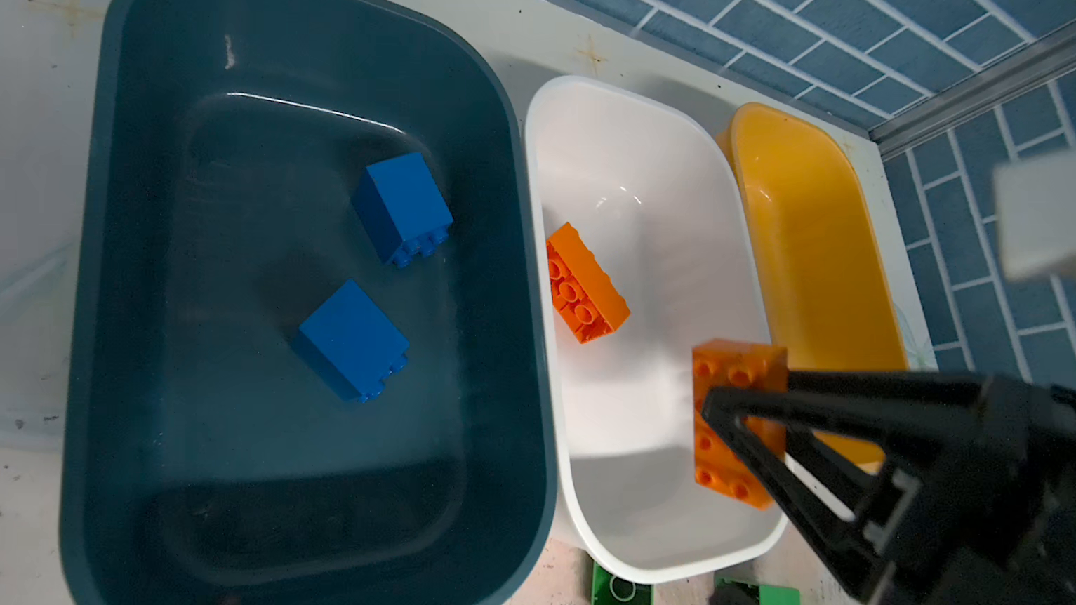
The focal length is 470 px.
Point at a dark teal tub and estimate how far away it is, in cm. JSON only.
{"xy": [364, 515], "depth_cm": 22.1}
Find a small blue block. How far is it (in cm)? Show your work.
Pixel: (397, 199)
Endpoints: (365, 227), (439, 191)
Span in pixels = sqrt((439 - 365)^2 + (227 - 191)^2) = 82 px
Physical span: about 4.2 cm
Depth = focal length * physical span / span in pixels = 470 * 4.2 / 82 = 24.1 cm
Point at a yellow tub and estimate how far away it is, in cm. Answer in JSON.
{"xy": [818, 260], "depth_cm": 38.7}
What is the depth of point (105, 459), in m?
0.147
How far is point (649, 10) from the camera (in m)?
0.424
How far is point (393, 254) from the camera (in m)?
0.241
